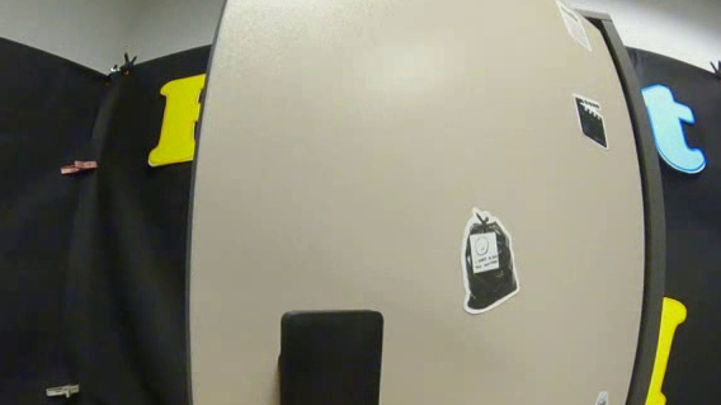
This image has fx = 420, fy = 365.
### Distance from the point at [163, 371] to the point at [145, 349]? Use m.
The distance is about 0.080 m.

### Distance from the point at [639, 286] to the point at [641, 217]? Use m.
The distance is about 0.067 m.

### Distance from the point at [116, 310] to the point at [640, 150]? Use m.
The distance is about 1.125 m.

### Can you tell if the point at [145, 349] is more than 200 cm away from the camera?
Nope

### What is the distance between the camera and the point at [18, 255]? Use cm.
77.5 cm from the camera.

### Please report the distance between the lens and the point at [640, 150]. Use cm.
Around 31.3 cm.

